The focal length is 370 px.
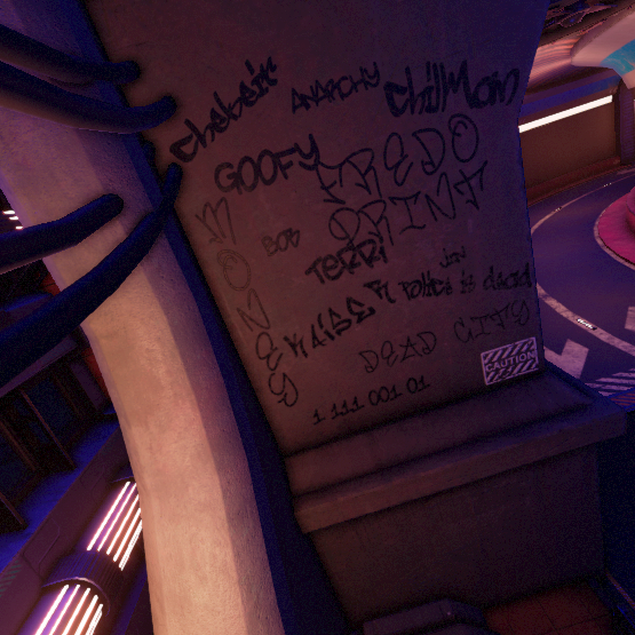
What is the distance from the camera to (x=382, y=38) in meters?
4.42

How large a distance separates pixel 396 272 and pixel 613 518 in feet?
25.9

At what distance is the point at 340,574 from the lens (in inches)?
250

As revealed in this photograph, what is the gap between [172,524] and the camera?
11.1ft

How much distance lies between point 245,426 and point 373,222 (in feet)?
10.2

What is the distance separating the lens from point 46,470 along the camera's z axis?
233 inches

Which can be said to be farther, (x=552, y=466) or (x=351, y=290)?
(x=552, y=466)

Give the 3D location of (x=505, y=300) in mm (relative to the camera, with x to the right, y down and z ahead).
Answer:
(2840, -251, 5468)

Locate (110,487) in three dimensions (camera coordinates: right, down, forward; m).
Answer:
(-3.62, 2.99, 6.40)

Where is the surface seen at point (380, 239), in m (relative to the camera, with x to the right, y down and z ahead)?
(0.88, -1.07, 5.10)

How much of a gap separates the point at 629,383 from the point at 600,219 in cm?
2286

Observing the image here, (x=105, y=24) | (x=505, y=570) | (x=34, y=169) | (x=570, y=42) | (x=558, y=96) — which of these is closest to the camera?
(x=34, y=169)

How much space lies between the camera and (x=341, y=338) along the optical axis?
5.50 metres

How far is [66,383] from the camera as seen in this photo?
276 inches

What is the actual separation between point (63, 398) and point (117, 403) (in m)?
4.42

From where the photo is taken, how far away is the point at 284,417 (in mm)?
5839

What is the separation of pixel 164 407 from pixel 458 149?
15.4 ft

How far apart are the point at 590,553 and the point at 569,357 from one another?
8.86 meters

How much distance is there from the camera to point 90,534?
5.43 meters

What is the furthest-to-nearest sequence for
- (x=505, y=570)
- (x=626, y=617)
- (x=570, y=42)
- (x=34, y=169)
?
(x=570, y=42), (x=505, y=570), (x=626, y=617), (x=34, y=169)

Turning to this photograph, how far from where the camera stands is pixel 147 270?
11.2 ft

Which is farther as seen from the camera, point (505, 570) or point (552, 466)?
point (505, 570)

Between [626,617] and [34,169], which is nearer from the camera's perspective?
[34,169]
